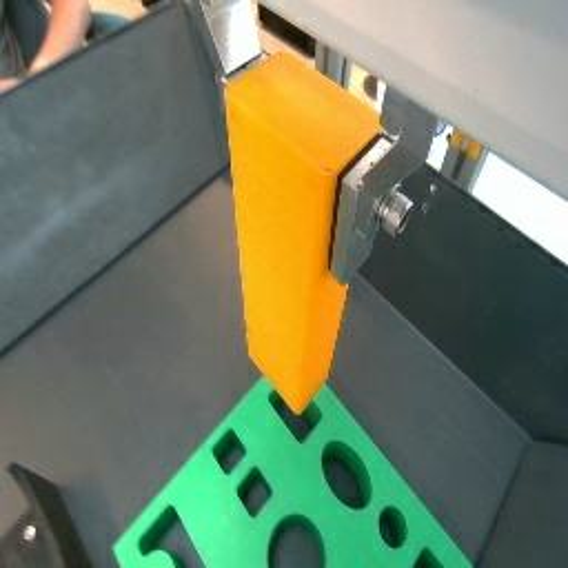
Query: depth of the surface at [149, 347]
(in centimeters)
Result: 45.7 cm
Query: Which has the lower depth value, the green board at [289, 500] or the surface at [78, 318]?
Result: the green board at [289, 500]
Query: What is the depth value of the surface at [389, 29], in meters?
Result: 0.073 m
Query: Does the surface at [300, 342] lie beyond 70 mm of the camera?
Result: yes
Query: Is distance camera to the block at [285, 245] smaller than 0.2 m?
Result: yes
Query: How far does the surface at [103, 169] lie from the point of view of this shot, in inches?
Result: 20.0 in
